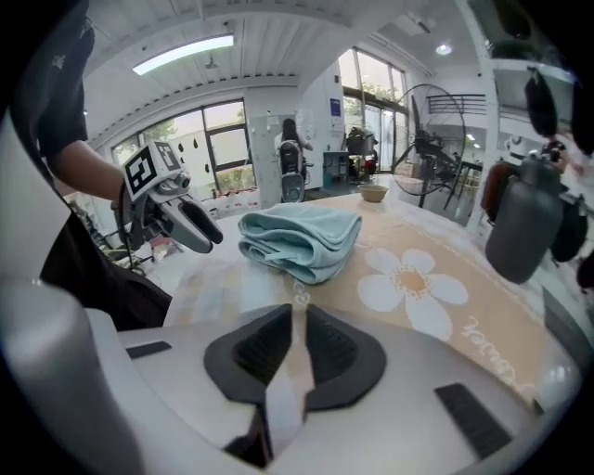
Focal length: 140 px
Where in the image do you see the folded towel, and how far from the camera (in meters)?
(302, 240), 0.17 m
